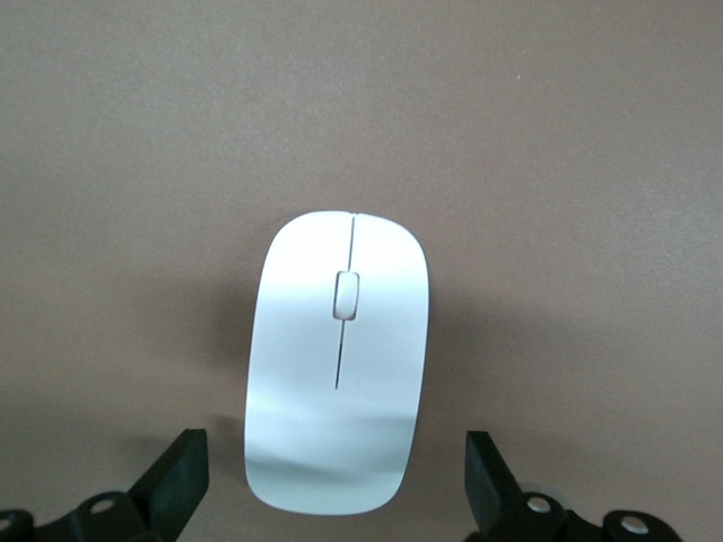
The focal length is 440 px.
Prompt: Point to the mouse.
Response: <338, 361>

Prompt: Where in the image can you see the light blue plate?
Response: I can't spot any light blue plate.

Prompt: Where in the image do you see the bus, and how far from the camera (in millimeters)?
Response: I don't see any bus in this image.

